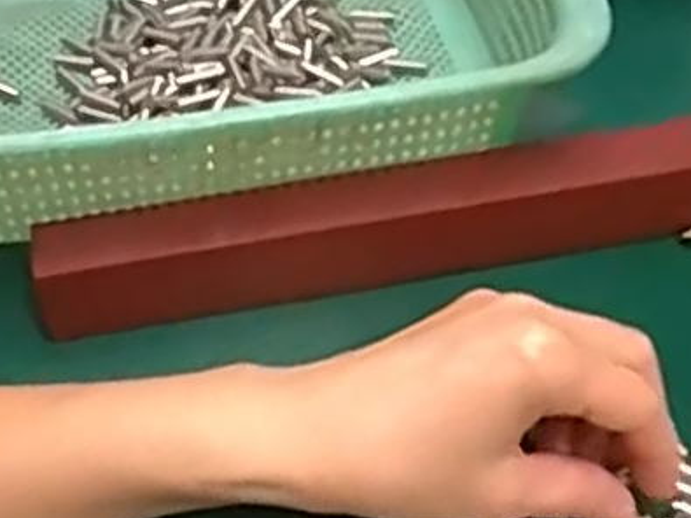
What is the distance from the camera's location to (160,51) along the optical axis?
491 mm

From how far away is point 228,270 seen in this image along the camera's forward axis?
0.39 metres

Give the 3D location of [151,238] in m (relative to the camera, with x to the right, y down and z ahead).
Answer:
(-0.070, -0.007, 0.385)

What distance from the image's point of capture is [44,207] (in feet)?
1.27

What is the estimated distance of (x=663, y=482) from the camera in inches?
13.22

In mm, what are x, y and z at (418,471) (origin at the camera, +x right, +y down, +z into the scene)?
(19, 59, 309)

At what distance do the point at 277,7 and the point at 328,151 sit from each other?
0.465 feet

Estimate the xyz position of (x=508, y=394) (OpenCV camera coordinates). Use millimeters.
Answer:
(44, 37, 307)

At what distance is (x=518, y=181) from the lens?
1.325ft

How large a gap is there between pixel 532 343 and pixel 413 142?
0.398 feet

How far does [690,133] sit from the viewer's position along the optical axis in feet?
1.36

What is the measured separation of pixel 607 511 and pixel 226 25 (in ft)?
0.91

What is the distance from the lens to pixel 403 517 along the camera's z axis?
31.7 centimetres

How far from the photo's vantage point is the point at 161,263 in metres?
0.38

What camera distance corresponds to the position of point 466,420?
0.31m

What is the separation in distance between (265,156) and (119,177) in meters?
0.05
